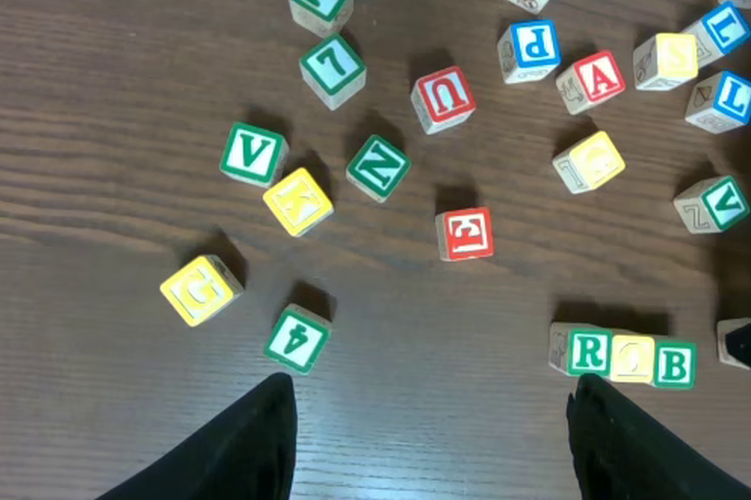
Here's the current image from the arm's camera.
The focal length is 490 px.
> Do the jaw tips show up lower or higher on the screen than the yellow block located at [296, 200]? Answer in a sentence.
In the image, the jaw tips appear lower than the yellow block located at [296, 200].
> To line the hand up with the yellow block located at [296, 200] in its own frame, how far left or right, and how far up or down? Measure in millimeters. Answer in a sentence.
The gripper should go 78 mm to the left and 40 mm down.
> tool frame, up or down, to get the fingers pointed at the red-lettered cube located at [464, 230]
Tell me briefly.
It's down in the gripper's frame.
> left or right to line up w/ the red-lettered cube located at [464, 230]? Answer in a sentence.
The side of the gripper that the red-lettered cube located at [464, 230] is on is the right.
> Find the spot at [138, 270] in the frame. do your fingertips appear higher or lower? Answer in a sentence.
The fingertips are lower in the frame.
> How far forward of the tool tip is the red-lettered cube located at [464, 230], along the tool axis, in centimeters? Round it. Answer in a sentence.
To be level with the red-lettered cube located at [464, 230], the gripper must still advance 20 cm.
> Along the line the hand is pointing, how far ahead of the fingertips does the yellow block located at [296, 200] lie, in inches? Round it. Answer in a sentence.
Only counting the approach direction, the yellow block located at [296, 200] is forward of the fingertip plane by 8 in.
